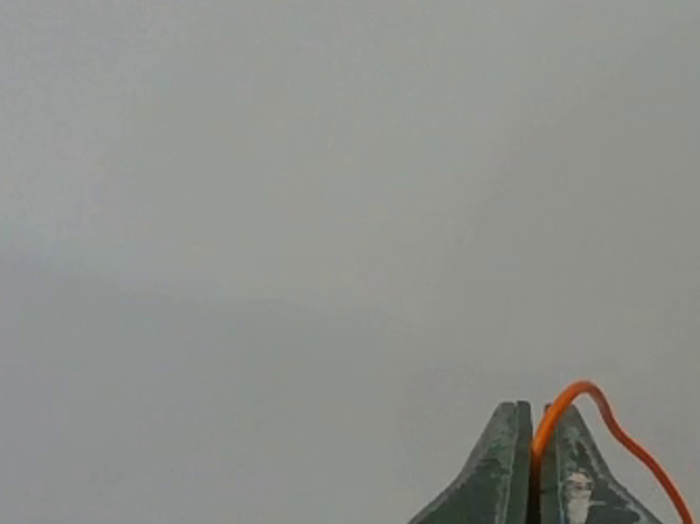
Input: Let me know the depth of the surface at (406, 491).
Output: Roughly 64.0 cm.
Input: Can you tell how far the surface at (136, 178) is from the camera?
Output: It's about 56.8 cm away.
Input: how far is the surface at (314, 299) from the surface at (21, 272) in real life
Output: Close to 16.5 cm.
